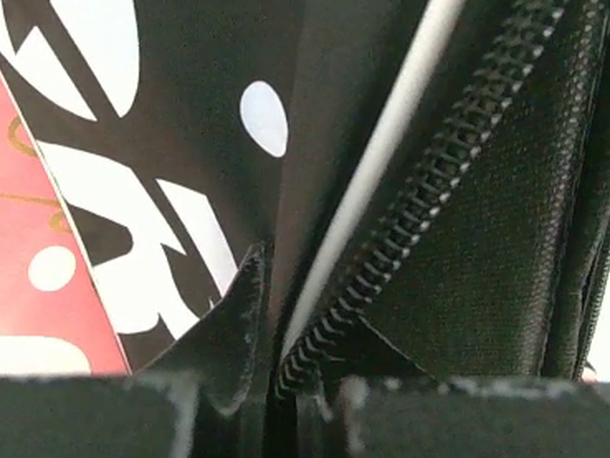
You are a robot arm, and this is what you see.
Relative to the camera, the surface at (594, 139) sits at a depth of 10.4 cm.
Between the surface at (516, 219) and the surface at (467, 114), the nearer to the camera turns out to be the surface at (467, 114).
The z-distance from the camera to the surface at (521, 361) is 11.8 cm.
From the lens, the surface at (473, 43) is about 7.7 cm away.
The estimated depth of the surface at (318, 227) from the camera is 8.9 cm.
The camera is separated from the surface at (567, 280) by 11.5 cm.
